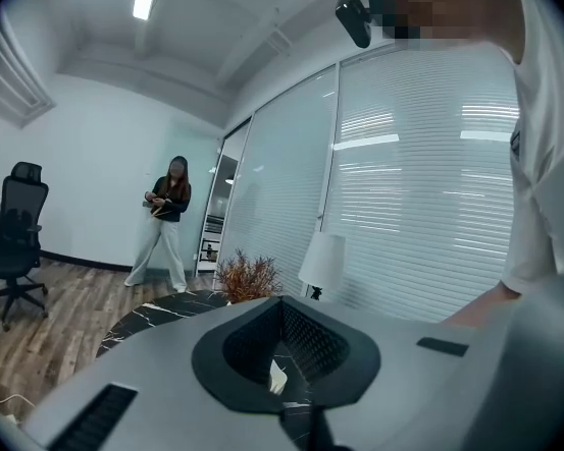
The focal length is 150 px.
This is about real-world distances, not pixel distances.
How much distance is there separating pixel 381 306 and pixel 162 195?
223.5cm

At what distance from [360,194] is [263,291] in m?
0.569

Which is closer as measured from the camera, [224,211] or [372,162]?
[372,162]

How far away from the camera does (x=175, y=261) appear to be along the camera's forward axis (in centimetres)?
166.7

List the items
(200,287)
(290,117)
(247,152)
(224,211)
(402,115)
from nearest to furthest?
(402,115) → (290,117) → (247,152) → (200,287) → (224,211)

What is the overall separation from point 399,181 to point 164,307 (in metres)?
1.029

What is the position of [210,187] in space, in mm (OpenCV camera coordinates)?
(-1130, -598, 2269)

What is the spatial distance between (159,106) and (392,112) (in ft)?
9.156

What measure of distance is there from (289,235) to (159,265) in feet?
6.977

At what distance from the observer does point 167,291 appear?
1.574 metres

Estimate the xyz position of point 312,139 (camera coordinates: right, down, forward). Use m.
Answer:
(0.194, -0.542, 0.889)

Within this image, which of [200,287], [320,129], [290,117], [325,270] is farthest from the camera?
[200,287]

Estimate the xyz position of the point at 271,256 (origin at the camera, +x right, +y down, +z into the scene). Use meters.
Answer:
(-0.066, 0.199, 0.983)

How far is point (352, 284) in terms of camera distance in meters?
0.614

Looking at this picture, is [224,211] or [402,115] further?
[224,211]

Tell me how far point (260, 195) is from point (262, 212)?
144 millimetres

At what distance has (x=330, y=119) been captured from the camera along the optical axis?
80.3 cm

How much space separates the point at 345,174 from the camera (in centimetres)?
71.0

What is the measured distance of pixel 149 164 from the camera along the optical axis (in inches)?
63.97

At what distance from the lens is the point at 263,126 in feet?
4.476

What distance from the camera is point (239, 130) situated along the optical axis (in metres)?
2.008

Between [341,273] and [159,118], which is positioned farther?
[159,118]

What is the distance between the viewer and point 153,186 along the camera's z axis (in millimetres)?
1709
